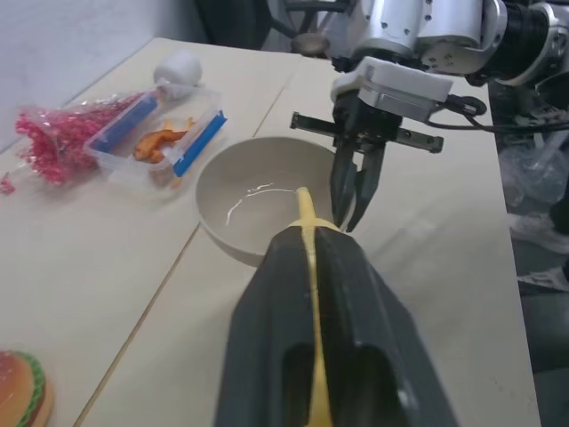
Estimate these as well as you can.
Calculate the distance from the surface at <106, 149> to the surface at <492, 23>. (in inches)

19.5 inches

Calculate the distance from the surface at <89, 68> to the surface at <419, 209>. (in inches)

27.1 inches

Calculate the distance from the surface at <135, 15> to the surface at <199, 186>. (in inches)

28.6 inches

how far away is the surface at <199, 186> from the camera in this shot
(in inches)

10.6 inches

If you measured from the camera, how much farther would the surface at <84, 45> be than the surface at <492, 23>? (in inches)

16.6 inches

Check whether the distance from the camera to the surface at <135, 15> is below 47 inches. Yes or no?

yes

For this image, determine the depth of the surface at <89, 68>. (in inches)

27.9 inches

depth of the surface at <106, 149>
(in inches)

20.5 inches

